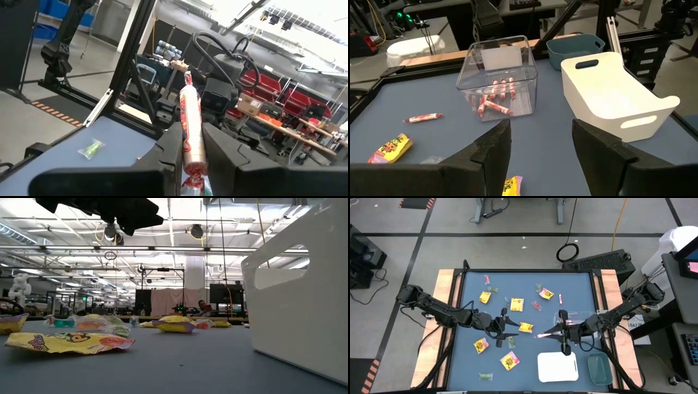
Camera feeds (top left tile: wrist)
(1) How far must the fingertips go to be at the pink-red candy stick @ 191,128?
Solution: Approximately 1 cm
